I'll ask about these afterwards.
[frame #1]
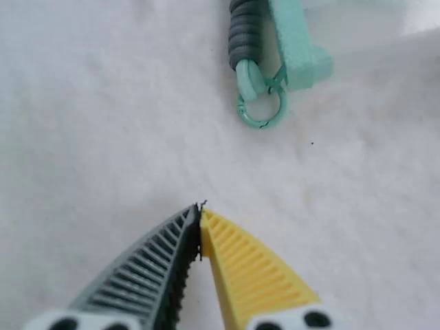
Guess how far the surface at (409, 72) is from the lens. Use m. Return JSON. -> {"result_m": 0.149}
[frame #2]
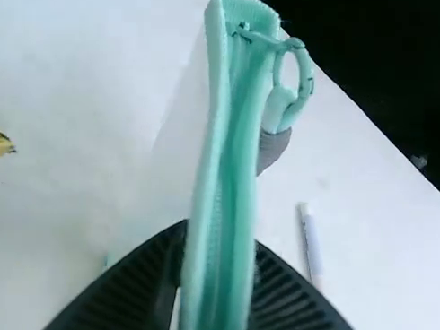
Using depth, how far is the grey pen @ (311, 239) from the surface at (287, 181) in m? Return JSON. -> {"result_m": 0.050}
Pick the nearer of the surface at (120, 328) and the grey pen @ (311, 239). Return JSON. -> {"result": "surface at (120, 328)"}
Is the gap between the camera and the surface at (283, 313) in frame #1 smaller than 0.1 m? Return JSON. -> {"result": true}
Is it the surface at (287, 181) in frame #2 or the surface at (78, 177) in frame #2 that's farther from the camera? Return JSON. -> {"result": "surface at (287, 181) in frame #2"}
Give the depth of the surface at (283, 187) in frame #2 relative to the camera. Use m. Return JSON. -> {"result_m": 0.326}
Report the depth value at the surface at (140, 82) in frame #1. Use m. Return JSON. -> {"result_m": 0.159}
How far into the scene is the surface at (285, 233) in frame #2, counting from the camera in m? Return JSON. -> {"result_m": 0.313}
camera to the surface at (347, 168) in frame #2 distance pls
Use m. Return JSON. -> {"result_m": 0.357}
